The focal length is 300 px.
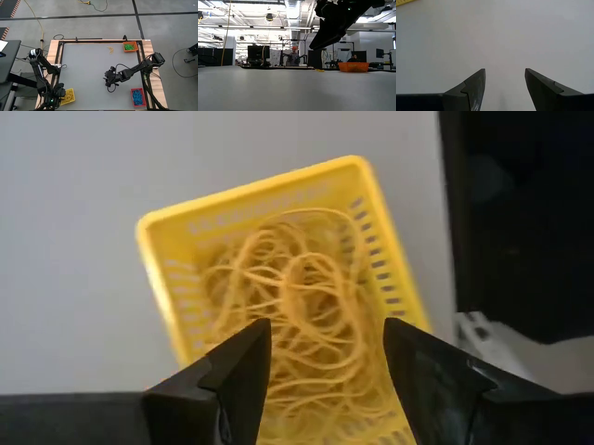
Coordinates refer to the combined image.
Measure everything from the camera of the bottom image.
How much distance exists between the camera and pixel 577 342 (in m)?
0.24

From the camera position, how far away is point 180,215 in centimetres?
13.8

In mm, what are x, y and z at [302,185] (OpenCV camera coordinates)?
(2, -49, 153)

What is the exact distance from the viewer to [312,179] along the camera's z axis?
0.15 meters

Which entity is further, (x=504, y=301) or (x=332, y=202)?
(x=504, y=301)

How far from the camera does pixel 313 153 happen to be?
0.21 meters

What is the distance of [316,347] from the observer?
174 millimetres

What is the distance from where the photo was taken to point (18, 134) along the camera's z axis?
180 mm

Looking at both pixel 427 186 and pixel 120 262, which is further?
pixel 427 186

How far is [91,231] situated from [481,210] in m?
0.27

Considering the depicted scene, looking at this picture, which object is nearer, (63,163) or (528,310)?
(63,163)

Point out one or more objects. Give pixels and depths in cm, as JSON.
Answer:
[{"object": "yellow basket", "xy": [269, 213], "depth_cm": 16.4}]

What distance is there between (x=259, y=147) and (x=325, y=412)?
17.7 centimetres

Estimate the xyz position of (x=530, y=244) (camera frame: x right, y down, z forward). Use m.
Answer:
(0.184, -0.029, 0.237)

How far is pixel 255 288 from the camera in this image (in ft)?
0.56

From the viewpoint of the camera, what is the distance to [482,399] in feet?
0.18

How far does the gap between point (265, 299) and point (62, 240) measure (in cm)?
12.8

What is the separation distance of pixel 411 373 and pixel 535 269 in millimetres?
220
